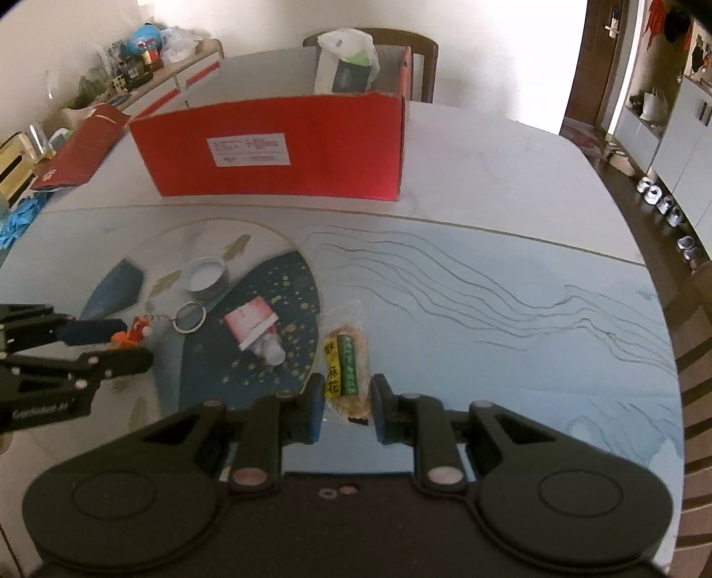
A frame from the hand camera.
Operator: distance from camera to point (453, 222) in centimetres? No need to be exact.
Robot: 28 cm
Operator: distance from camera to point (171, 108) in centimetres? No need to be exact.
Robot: 30 cm
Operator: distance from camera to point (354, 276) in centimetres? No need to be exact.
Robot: 25 cm
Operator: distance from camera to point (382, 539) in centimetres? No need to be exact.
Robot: 4 cm
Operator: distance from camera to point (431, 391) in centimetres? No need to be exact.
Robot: 20 cm
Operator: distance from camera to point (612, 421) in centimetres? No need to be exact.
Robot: 17 cm
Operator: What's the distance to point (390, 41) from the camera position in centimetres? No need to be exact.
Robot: 81 cm
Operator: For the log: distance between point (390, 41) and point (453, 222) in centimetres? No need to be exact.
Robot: 94 cm
